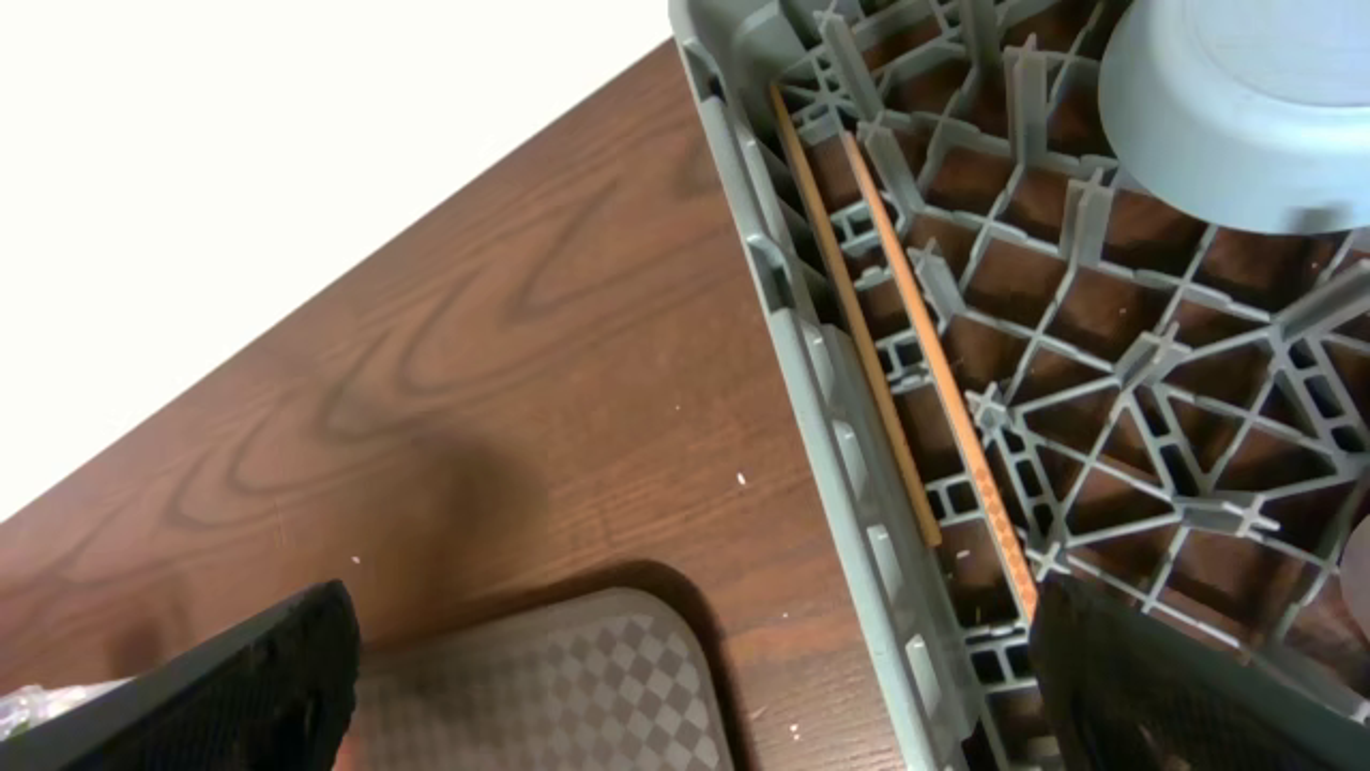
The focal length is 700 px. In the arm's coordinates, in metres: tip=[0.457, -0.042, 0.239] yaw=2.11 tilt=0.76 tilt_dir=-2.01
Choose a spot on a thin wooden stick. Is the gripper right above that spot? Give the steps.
Thin wooden stick: pixel (801, 170)
Going straight down, the gripper lands at: (923, 554)
Gap right in the image ≈ -0.050 m
Gap up in the image ≈ 0.181 m
Image right, in the arm's axes = (cos(yaw), sin(yaw)) = (cos(2.11), sin(2.11)) = (-0.513, 0.858)
Image up, in the arm's axes = (-sin(yaw), cos(yaw)) = (-0.858, -0.513)
Move = gap right · image right + gap up · image up = -0.050 · (-0.513, 0.858) + 0.181 · (-0.858, -0.513) = (-0.130, -0.136) m
New position = tip + move = (0.457, -0.042) + (-0.130, -0.136) = (0.327, -0.178) m
Distance to move = √((-0.130)² + (-0.136)²) = 0.188 m
Lined up (within 0.02 m)? 0.188 ≥ 0.02, so no
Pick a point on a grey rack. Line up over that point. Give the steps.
Grey rack: pixel (801, 43)
Going straight down, the gripper lands at: (923, 554)
Gap right in the image ≈ -0.046 m
Gap up in the image ≈ 0.245 m
Image right, in the arm's axes = (cos(yaw), sin(yaw)) = (cos(2.11), sin(2.11)) = (-0.513, 0.858)
Image up, in the arm's axes = (-sin(yaw), cos(yaw)) = (-0.858, -0.513)
Move = gap right · image right + gap up · image up = -0.046 · (-0.513, 0.858) + 0.245 · (-0.858, -0.513) = (-0.187, -0.165) m
New position = tip + move = (0.457, -0.042) + (-0.187, -0.165) = (0.270, -0.207) m
Distance to move = √((-0.187)² + (-0.165)²) = 0.249 m
Lined up before moving (within 0.02 m)? 0.249 ≥ 0.02, so no
